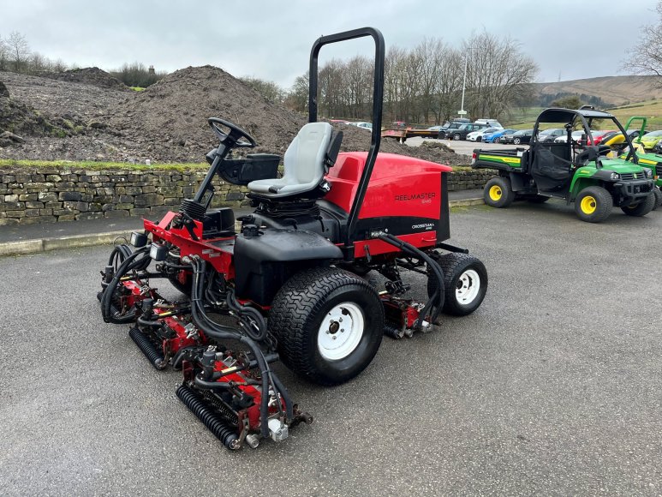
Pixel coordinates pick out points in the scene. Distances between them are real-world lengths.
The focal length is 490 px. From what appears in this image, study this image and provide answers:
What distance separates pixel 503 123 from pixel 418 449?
59.5m

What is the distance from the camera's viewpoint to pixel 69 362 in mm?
3385

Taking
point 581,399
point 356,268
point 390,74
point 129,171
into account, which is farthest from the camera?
point 390,74

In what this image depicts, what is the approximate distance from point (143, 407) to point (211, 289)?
0.96 m

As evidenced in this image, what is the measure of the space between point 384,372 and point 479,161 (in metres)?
8.45

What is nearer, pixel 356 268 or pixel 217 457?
pixel 217 457

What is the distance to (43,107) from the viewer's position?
11.9 m

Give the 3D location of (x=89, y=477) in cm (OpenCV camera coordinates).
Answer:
(-114, 108, 232)

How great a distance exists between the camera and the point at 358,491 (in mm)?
2289

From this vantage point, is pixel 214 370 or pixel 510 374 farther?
pixel 510 374

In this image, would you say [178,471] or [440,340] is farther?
[440,340]

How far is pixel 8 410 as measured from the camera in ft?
9.27

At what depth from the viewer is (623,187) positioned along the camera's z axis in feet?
29.0

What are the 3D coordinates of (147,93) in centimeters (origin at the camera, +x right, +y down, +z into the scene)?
(-483, -407, 1297)

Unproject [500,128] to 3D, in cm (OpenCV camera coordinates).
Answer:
(1333, -946, 3869)

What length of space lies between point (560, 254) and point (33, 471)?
255 inches

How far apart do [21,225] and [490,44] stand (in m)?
63.2

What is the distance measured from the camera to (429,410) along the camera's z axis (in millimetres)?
2969

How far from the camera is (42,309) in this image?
426cm

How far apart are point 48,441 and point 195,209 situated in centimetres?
164

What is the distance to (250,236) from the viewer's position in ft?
10.5

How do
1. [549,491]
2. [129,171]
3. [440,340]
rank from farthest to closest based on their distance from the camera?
[129,171], [440,340], [549,491]

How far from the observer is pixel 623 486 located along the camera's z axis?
7.75 ft
